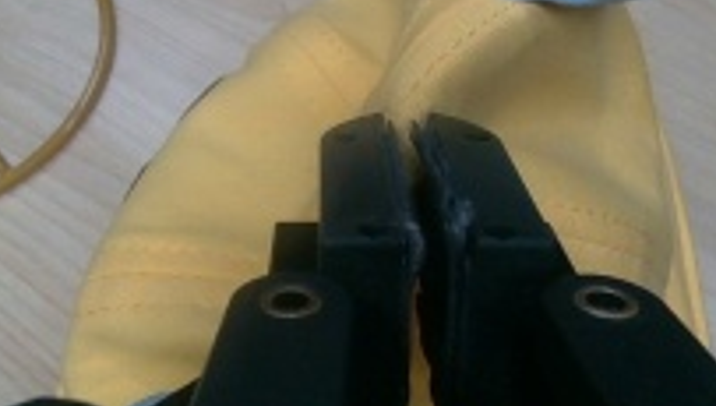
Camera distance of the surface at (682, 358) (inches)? Estimated at 2.6 inches.
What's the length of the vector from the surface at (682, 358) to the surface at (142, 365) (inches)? About 3.3 inches, straight-line.
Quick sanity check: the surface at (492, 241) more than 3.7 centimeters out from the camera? Yes.
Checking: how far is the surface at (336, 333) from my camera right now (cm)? 6.9 centimeters, roughly.
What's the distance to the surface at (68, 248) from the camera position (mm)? Roughly 268 millimeters.
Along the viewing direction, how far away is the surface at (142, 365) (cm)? Close to 12.1 centimeters.
